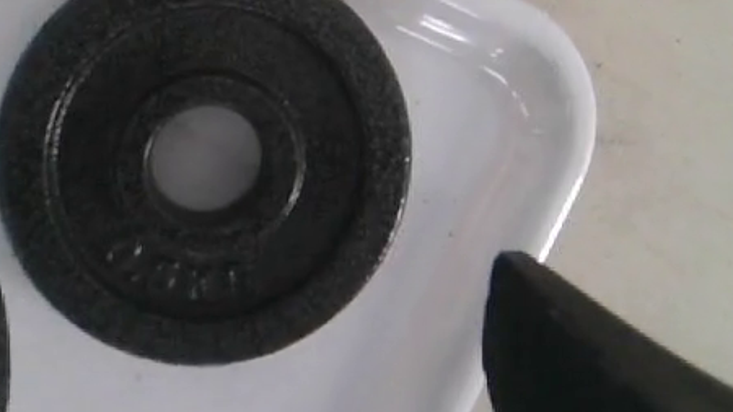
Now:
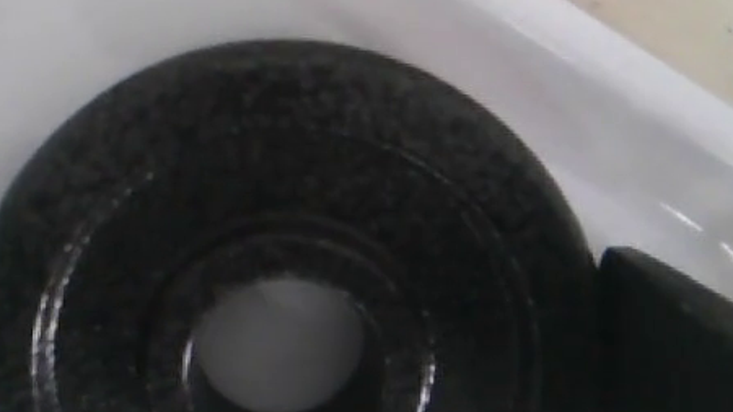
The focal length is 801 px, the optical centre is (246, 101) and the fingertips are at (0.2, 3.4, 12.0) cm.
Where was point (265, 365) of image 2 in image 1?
[196, 178]
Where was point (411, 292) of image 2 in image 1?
[284, 105]
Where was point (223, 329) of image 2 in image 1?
[166, 157]
